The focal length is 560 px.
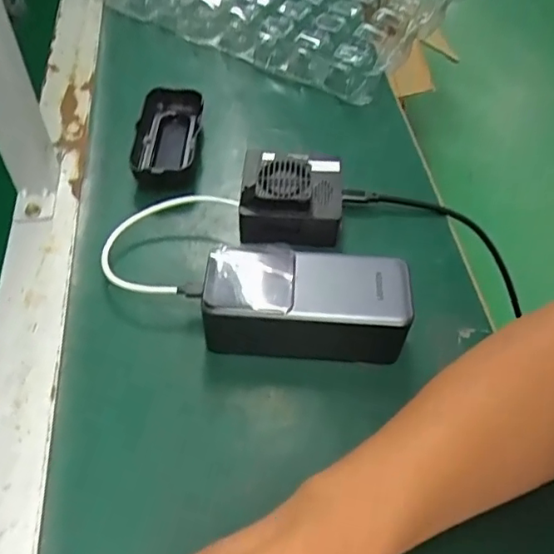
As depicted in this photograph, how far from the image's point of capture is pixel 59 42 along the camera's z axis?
576 mm

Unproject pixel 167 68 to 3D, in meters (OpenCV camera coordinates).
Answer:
(-0.110, -0.209, 0.566)

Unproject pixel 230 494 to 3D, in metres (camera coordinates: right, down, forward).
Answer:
(-0.028, 0.130, 0.338)

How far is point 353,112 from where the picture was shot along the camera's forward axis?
55.6 centimetres

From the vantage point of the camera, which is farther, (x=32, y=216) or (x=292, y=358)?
(x=32, y=216)

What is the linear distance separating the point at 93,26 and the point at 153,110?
0.554 ft

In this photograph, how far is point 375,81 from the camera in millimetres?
527

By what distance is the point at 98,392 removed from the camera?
357 millimetres

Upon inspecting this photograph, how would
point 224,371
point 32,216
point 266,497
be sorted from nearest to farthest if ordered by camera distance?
point 266,497 → point 224,371 → point 32,216

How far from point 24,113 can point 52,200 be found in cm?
7.0

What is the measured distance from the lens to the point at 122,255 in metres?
0.424

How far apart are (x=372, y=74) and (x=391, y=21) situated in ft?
0.292

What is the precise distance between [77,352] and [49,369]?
21 millimetres

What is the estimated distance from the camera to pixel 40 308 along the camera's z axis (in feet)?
1.277

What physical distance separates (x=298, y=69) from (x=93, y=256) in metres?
0.277

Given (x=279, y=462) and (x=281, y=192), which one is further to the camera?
(x=281, y=192)

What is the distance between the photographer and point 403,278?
1.169 ft

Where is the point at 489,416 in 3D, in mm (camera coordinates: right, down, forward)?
(104, 68, 276)

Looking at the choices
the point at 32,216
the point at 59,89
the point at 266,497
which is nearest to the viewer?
the point at 266,497

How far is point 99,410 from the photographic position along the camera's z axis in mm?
351

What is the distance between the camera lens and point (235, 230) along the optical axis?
43.2cm

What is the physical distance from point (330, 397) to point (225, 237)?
14.9cm

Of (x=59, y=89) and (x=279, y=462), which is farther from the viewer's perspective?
(x=59, y=89)
